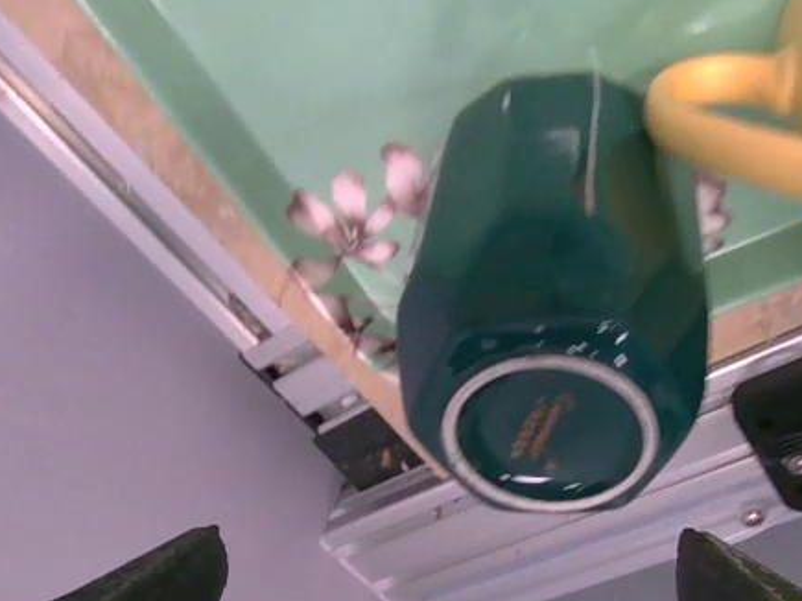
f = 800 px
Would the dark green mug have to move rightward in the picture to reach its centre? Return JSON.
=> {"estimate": "no"}
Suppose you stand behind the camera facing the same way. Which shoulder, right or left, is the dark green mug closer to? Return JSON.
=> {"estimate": "right"}
